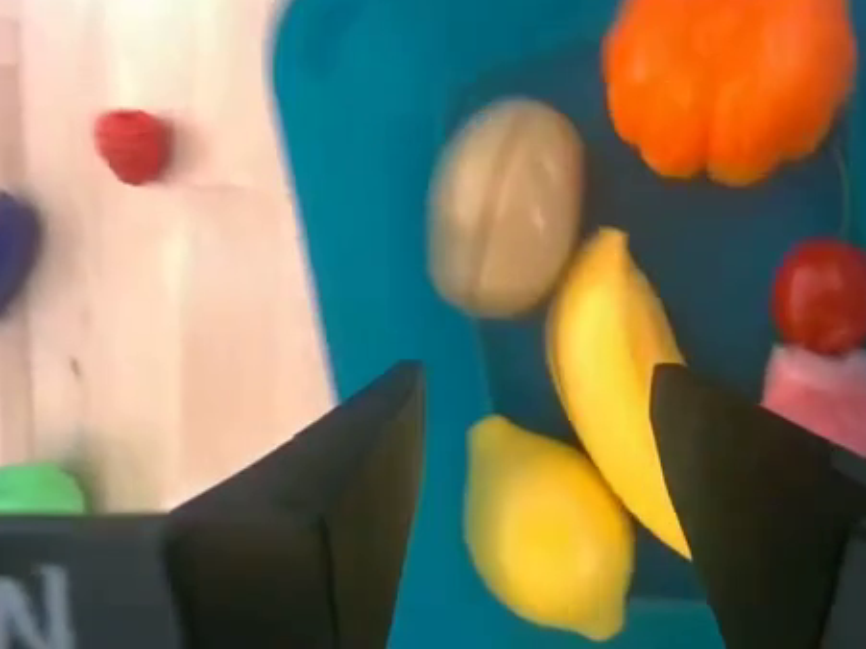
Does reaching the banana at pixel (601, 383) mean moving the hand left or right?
Right.
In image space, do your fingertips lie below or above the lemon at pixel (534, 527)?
Above.
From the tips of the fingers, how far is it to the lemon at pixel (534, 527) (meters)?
0.062 meters.
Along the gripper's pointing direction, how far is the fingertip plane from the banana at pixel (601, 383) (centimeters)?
3.9 centimeters.
